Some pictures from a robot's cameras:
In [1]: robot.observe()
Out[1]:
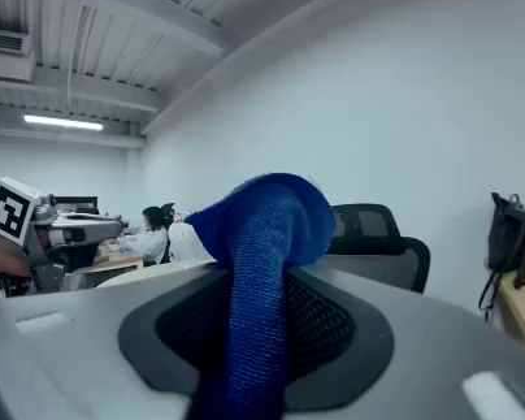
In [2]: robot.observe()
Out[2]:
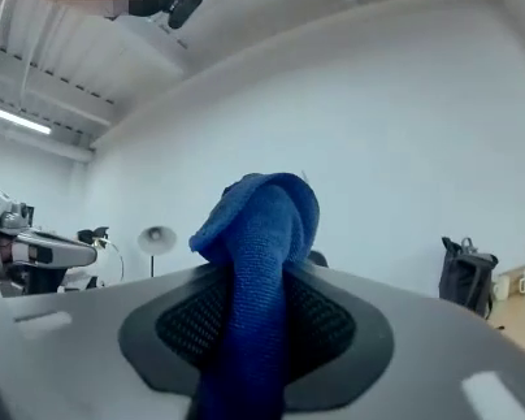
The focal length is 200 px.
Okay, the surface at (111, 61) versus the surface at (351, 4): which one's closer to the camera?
the surface at (351, 4)
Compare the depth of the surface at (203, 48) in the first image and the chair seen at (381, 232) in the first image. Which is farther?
the surface at (203, 48) in the first image
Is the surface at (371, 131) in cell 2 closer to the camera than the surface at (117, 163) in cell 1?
yep
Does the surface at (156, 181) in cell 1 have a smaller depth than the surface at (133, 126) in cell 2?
nope
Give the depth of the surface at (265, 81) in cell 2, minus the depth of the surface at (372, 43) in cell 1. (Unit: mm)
382 millimetres
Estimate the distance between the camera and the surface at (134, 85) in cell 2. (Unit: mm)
1716 millimetres
